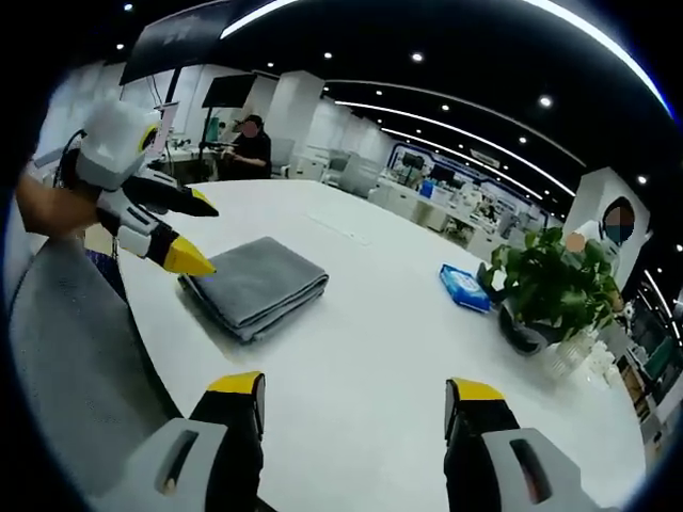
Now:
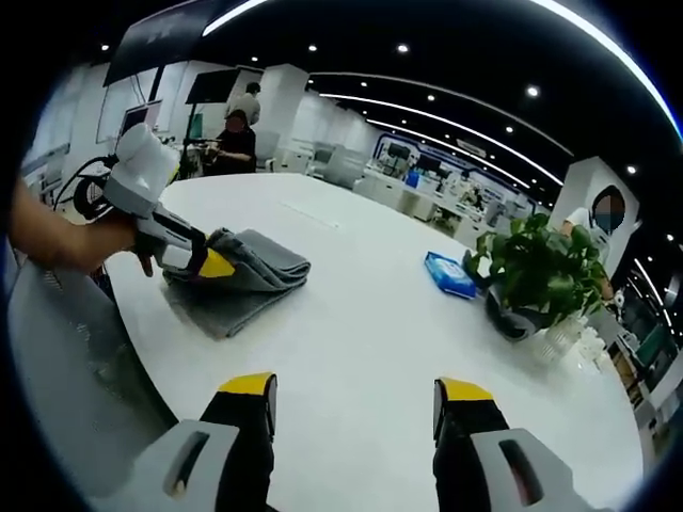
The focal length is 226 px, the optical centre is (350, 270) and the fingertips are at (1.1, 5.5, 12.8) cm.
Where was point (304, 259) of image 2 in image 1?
[322, 270]
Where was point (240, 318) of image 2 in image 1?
[257, 326]
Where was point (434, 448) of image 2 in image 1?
[446, 447]
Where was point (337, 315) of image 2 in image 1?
[354, 326]
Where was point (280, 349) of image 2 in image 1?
[296, 357]
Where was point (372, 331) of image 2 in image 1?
[388, 342]
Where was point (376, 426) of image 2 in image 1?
[386, 433]
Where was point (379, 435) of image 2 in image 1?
[388, 442]
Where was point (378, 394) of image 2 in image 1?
[390, 402]
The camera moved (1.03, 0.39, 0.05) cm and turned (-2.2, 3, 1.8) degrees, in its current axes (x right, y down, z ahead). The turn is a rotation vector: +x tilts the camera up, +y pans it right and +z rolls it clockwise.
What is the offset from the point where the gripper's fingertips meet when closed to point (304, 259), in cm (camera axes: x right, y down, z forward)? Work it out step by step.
Same point in image 1: (322, 270)
Lens distortion: small
With the camera's turn undone = (322, 270) rotated by (2.2, -3, -1.8) degrees = (310, 262)
Parallax in x = 310 - 304 = 6 px, too small to triangulate
Depth ≈ 37.1 cm
Right of the camera = (x - centre x) × depth / focal length = (304 - 350) × 37.1 / 226 = -7.6 cm
Down from the camera = (y - centre y) × depth / focal length = (259 - 270) × 37.1 / 226 = -1.8 cm
From the fingertips = (right, down, depth) - fingertips = (-7.6, -1.8, 37.1) - (1.1, 5.5, 12.8) = (-8.7, -7.3, 24.3) cm
Between the fingers? no
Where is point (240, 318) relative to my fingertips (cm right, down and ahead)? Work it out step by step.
Same point in image 1: (257, 326)
Lens distortion: small
With the camera's turn undone = (257, 326) rotated by (2.2, -3, -1.8) degrees = (245, 321)
Parallax in x = 245 - 240 = 5 px, too small to triangulate
Depth ≈ 26.2 cm
Right of the camera ≈ -14.1 cm
Down from the camera ≈ 6.2 cm
From the fingertips = (right, down, depth) - fingertips = (-14.1, 6.2, 26.2) - (1.1, 5.5, 12.8) = (-15.2, 0.7, 13.4) cm
Between the fingers? no
